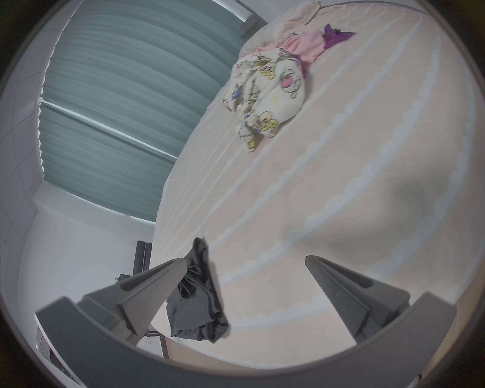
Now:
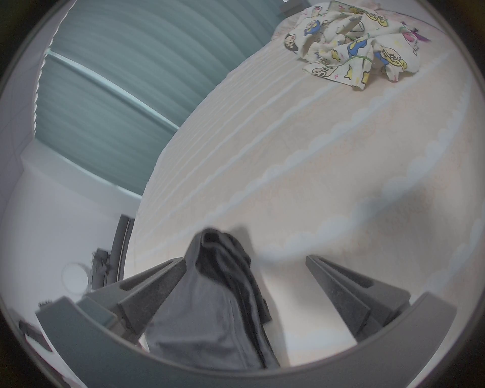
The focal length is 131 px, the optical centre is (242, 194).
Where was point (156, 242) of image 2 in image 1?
[171, 253]
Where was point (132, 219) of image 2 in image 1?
[149, 243]
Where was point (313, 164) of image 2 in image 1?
[225, 204]
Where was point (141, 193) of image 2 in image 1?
[154, 220]
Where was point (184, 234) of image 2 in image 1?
[185, 243]
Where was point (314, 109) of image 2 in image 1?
[231, 169]
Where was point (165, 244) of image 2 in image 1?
[176, 252]
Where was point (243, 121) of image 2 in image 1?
[207, 171]
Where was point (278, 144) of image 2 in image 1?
[217, 192]
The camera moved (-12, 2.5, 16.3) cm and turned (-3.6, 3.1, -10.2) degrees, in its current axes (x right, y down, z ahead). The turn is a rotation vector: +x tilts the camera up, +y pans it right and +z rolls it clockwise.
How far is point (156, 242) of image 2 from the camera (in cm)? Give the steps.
In image 1: (171, 253)
Lens distortion: too large to triangulate
Depth ≈ 30.7 cm
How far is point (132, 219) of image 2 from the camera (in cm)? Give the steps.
In image 1: (149, 243)
Lens distortion: too large to triangulate
Depth ≈ 176.9 cm
